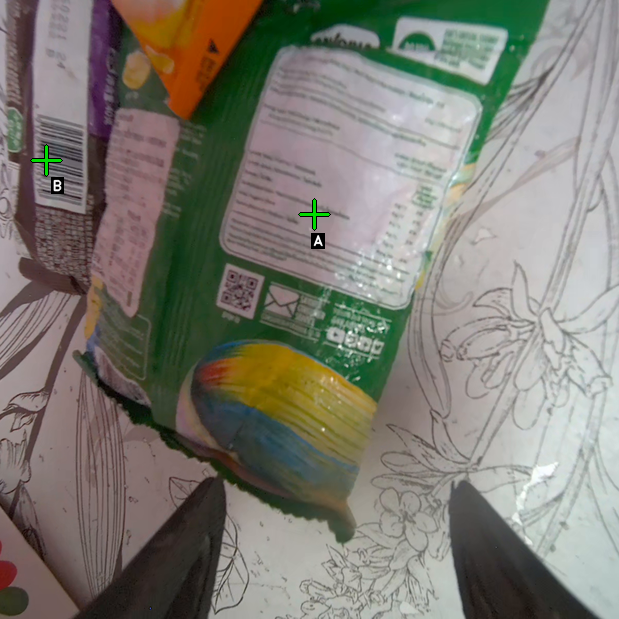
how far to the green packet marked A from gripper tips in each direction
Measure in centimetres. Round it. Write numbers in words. Left zero centimetres, then up six centimetres, then forward four centimetres.
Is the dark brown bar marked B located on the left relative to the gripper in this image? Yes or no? Yes.
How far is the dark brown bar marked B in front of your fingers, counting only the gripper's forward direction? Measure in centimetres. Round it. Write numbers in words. Eight centimetres.
